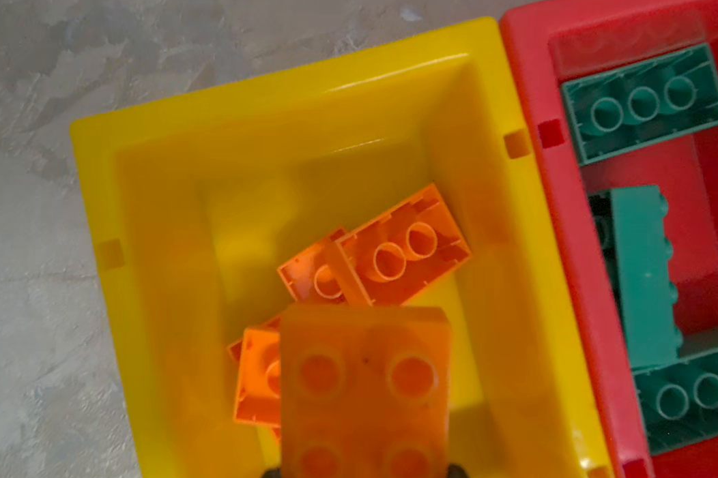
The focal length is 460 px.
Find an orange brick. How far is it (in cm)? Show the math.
Position in the image: (362, 397)
Edges: (281, 474), (447, 474)
Size in the image = 447 − 281 = 166 px
Physical size ≈ 3.0 cm
Depth = focal length × physical size / size in the image = 460 × 3.0 / 166 = 8.3 cm
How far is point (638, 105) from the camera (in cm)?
18.9
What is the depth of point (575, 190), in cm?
12.6
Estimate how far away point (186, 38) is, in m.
0.200
